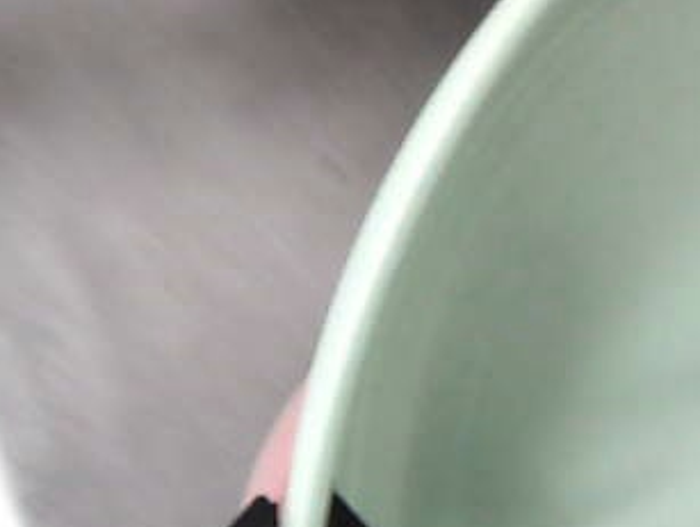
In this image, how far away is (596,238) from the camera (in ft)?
0.53

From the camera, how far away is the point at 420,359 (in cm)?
14.7

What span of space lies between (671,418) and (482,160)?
6.6cm

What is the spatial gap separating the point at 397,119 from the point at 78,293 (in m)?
0.14

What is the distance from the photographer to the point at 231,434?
0.36 m

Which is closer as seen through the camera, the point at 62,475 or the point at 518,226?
the point at 518,226

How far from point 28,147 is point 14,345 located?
0.09 meters

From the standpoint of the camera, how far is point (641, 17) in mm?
147

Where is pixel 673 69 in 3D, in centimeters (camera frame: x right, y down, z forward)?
(4.7, -2.8, 15.5)

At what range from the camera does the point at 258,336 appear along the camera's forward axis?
1.240 feet

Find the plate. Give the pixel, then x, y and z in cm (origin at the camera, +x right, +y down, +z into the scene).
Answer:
[682, 359], at (5.6, 1.6, 17.7)

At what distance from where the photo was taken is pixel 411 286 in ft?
0.46

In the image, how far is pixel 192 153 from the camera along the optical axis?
0.42m

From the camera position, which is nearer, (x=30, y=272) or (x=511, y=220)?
(x=511, y=220)

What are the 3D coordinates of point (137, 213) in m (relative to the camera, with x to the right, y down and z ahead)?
(-0.085, -0.020, 0.409)

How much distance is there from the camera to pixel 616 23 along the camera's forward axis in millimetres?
145

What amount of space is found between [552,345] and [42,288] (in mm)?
278

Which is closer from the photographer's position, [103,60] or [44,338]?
[44,338]
